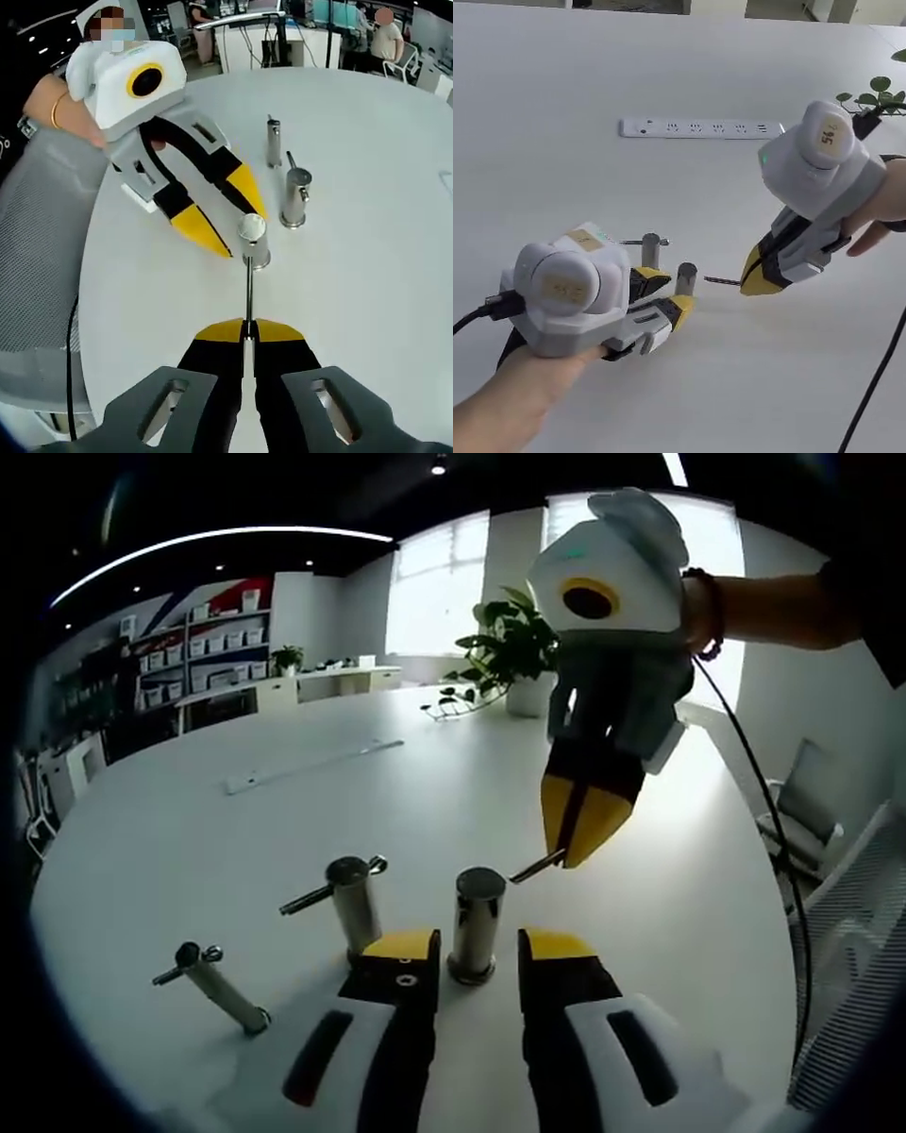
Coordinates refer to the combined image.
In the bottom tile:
<question>In this image, is the bare metal pin at [476, 918] narrower than 3 centimetres?</question>
<answer>Yes</answer>
<question>depth from camera for the bare metal pin at [476, 918]
(in centimetres)</question>
<answer>11.2 centimetres</answer>
